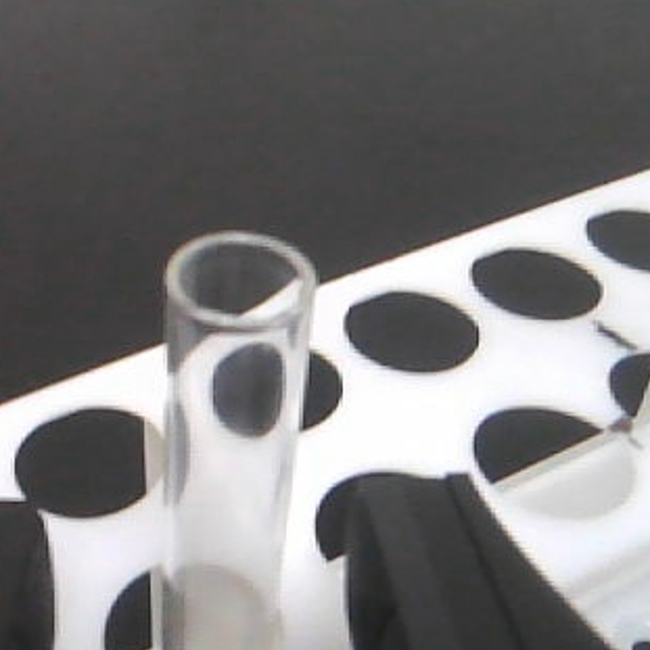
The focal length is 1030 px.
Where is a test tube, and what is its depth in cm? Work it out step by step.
Location: (241, 289)
Endpoints: (165, 473), (290, 476)
Apparent size = √((290 − 165)² + (476 − 473)²) = 125 px
Physical size ≈ 1.4 cm
Distance = focal length × physical size ÷ apparent size = 1030 × 1.4 ÷ 125 = 11.5 cm
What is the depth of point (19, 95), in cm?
45.1
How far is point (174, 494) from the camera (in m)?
0.12
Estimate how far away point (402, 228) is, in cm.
36.6
